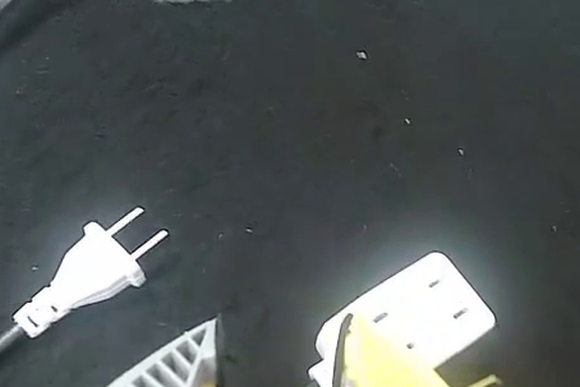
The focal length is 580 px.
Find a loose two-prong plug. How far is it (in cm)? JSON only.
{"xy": [91, 268], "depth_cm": 18.6}
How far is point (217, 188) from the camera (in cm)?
21.9
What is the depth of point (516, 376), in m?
0.194
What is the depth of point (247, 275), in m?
0.203
